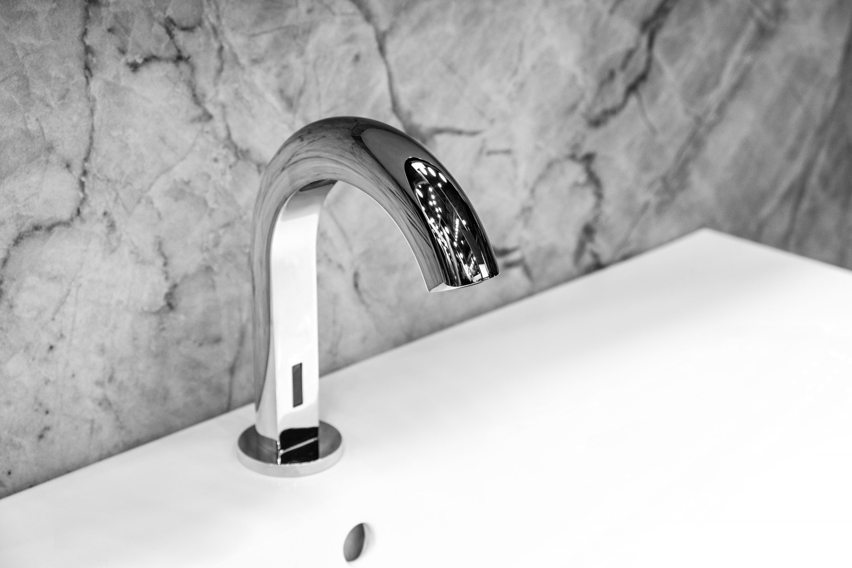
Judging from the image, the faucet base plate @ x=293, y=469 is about 5 cm long.
